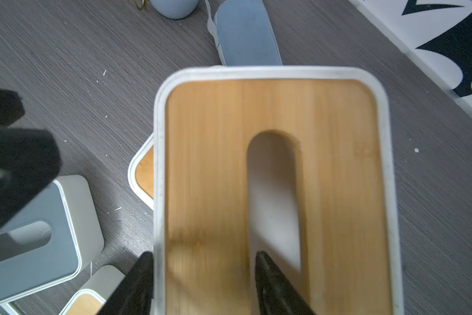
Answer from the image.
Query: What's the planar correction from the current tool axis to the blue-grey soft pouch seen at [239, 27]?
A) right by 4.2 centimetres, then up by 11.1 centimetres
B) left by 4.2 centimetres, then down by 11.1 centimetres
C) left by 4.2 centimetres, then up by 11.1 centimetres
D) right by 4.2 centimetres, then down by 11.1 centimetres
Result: A
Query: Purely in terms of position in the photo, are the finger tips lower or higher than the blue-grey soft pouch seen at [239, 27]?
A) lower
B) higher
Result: A
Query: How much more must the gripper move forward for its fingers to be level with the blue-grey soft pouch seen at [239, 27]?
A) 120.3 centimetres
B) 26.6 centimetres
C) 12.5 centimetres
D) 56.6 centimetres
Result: B
